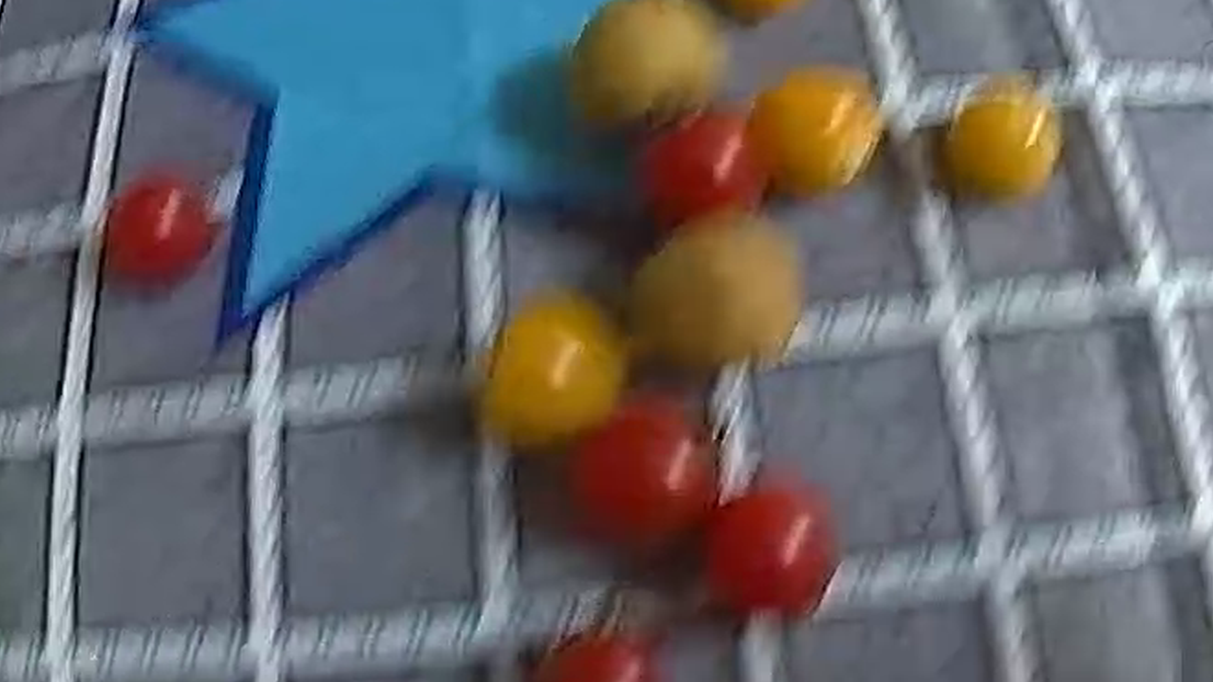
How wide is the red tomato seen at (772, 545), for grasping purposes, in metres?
0.020 metres.
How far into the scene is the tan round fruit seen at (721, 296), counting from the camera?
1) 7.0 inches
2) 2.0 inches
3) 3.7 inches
1
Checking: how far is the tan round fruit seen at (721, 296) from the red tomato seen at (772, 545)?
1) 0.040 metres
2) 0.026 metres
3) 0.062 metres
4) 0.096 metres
1
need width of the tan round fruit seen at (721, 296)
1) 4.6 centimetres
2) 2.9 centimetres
2
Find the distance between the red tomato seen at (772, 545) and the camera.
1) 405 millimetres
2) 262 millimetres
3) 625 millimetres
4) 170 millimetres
4
